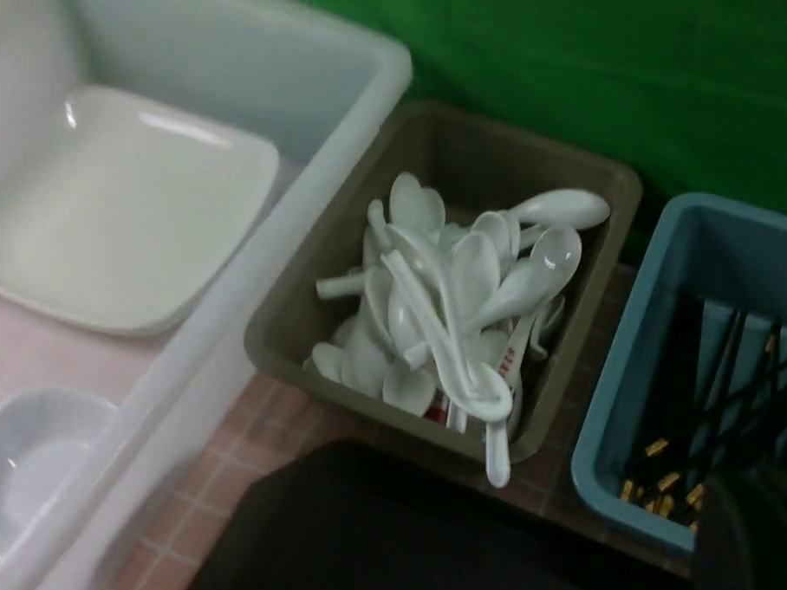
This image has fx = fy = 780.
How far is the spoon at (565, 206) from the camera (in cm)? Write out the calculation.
Real size: about 7.3 cm
Opposite edges: (521, 202), (610, 212)
Size in pixels = sqrt((610 - 521)^2 + (212 - 202)^2) = 90 px
Distance = focal length * real size / size in pixels = 780 * 7.3 / 90 = 63.3 cm
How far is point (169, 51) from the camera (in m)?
0.738
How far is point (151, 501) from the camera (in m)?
0.548
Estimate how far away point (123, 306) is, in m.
0.640
